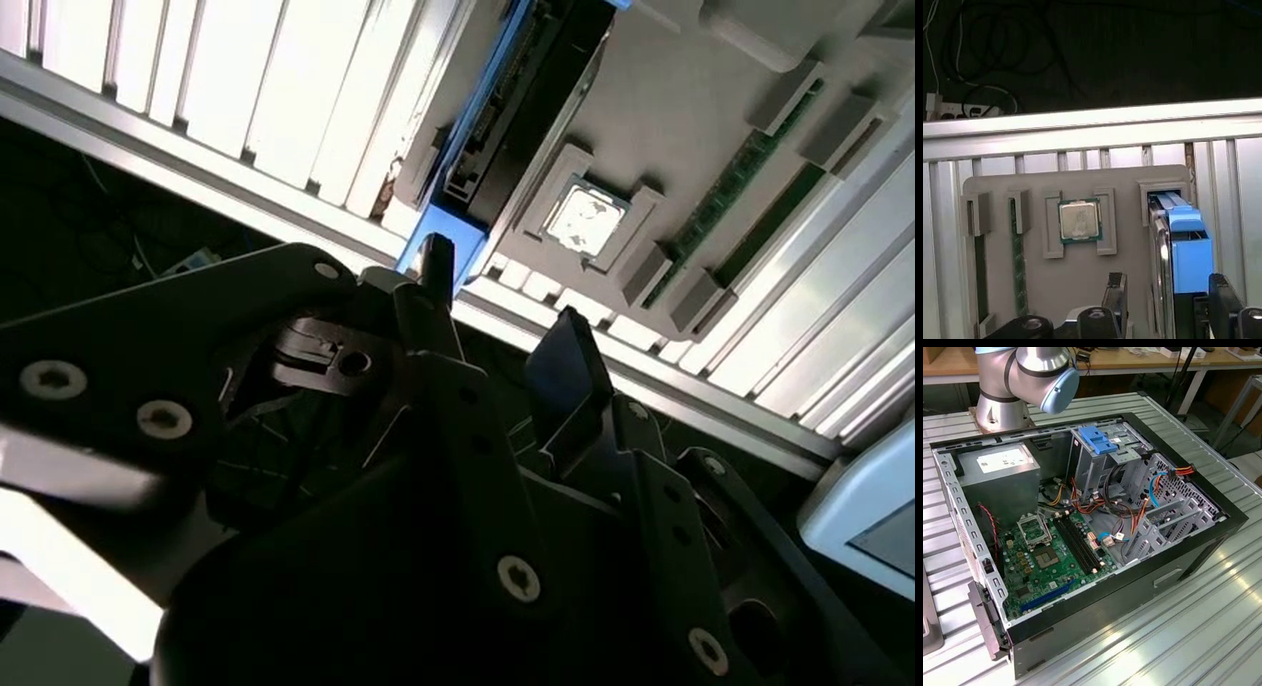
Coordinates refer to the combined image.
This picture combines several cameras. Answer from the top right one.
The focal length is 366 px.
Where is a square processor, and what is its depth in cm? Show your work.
Position in the image: (1079, 221)
Edge pixels: (1078, 200), (1081, 242)
Apparent span = √((1081 - 1078)² + (242 - 200)²) = 42 px
Real span ≈ 3.7 cm
Distance from the camera = focal length · real span / apparent span = 366 · 3.7 / 42 = 32.2 cm
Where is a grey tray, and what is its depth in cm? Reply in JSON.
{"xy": [1127, 184], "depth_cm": 33.5}
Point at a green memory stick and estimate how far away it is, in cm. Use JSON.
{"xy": [1019, 263], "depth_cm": 31.4}
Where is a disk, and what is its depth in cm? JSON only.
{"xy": [1183, 248], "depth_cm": 18.3}
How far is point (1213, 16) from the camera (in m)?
1.188
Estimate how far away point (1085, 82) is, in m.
1.172
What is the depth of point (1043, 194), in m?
0.323
